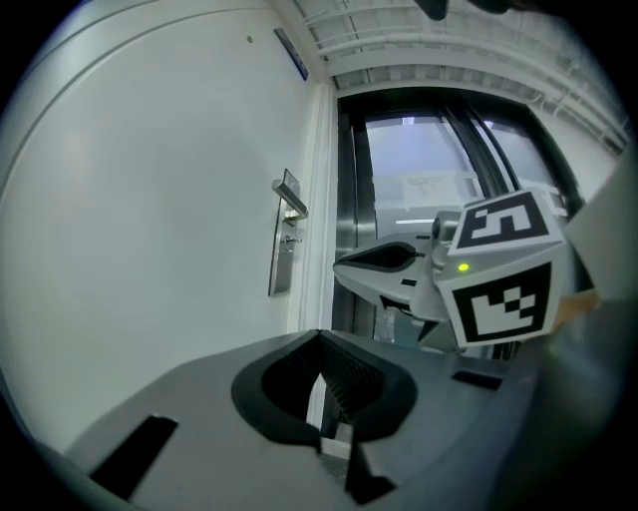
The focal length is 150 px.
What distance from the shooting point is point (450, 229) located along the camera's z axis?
95 mm

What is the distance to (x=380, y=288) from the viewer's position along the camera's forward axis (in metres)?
0.12

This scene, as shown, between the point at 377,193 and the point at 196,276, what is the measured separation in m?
0.88

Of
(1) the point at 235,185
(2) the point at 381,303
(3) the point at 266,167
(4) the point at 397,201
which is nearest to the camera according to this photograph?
(2) the point at 381,303

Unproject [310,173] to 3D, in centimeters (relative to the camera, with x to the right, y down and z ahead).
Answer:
(-3.1, -26.5, 44.6)

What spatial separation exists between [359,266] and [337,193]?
688 mm

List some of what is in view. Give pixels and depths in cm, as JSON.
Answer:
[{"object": "lock plate", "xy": [280, 240], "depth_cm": 33.8}]

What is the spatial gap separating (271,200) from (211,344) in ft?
1.00

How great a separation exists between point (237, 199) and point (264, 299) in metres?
0.21

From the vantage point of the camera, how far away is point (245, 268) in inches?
10.19

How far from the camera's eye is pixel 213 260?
19.9 cm

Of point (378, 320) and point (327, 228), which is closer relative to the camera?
point (327, 228)

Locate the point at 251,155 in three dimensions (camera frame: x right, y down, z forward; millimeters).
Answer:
(-139, -204, 256)

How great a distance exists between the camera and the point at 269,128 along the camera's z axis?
11.53 inches

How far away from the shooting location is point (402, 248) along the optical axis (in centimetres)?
14.4

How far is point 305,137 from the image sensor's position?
458mm

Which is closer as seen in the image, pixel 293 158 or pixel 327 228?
pixel 293 158

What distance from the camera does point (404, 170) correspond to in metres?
0.75
